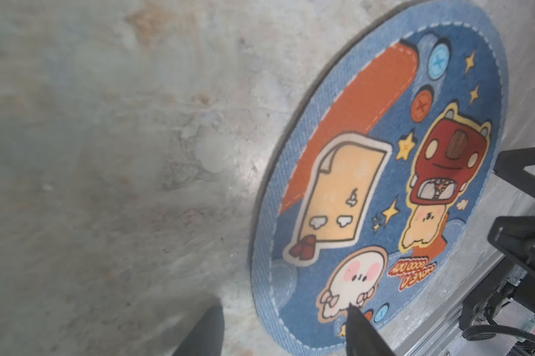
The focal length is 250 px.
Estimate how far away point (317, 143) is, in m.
0.09
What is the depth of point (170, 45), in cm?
5.6
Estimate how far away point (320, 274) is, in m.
0.12
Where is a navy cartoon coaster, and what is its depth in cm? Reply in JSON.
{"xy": [382, 166], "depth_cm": 11.2}
